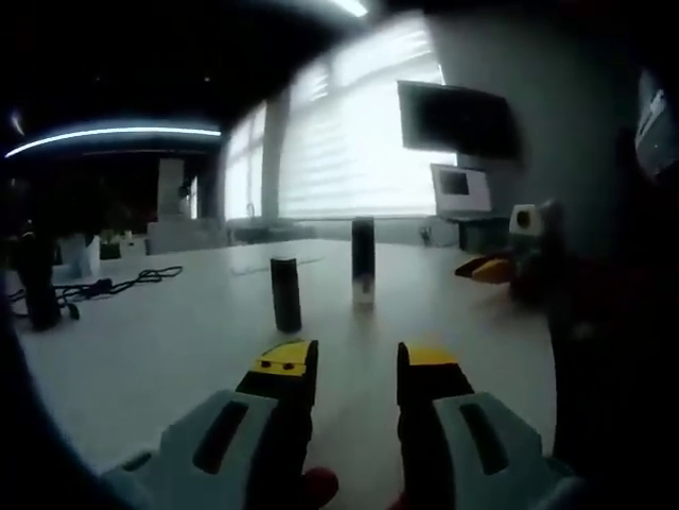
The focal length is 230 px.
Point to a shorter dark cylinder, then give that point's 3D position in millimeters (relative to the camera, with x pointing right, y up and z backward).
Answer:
(283, 294), at (-67, -48, -227)

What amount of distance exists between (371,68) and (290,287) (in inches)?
78.50

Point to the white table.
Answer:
(159, 340)

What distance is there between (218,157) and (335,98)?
3.529 m

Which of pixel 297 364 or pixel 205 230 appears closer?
pixel 297 364

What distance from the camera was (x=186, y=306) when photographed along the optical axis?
0.912ft

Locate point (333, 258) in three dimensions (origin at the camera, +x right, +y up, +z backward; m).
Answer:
(-0.042, -0.031, -0.698)

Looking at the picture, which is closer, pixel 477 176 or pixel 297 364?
pixel 297 364

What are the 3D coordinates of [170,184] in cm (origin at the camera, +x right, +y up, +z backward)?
(-413.7, 150.5, -388.9)

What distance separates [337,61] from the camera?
1676 millimetres

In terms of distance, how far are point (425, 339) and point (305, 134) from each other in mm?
2298

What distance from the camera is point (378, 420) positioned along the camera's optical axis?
0.110m

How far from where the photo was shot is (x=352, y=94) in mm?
1606

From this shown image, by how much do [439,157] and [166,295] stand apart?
4.713ft

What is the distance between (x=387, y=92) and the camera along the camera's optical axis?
1.386 m

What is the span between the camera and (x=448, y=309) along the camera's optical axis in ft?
0.909

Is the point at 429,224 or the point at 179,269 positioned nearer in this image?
the point at 179,269

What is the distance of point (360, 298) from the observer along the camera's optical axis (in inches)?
12.10

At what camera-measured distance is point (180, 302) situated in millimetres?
292
